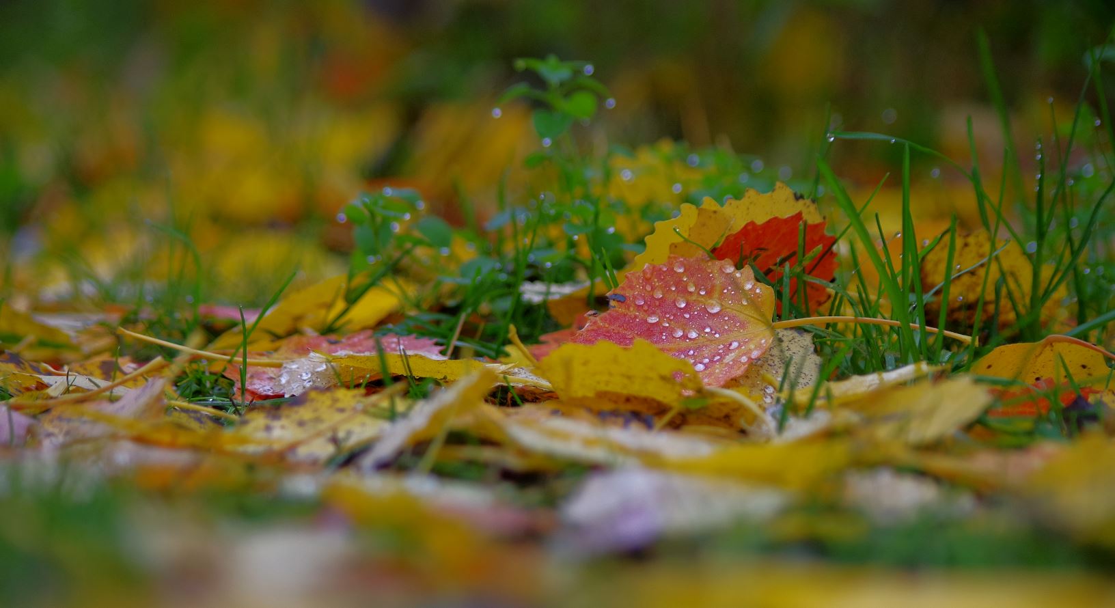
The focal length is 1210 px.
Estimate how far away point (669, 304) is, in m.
0.292
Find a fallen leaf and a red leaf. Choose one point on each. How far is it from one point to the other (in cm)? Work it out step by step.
Fallen leaf: pixel (315, 367), depth ≈ 30.2 cm
Red leaf: pixel (691, 315), depth ≈ 29.1 cm
Offset across the image ≈ 9.3 cm
Depth offset = 30.2 - 29.1 = 1.1 cm
Distance = sqrt(offset across the image^2 + depth offset^2) = sqrt(9.3^2 + 1.1^2) = 9.4 cm
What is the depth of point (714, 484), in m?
0.218
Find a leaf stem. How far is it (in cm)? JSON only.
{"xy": [865, 322], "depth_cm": 28.7}
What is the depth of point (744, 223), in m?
0.311
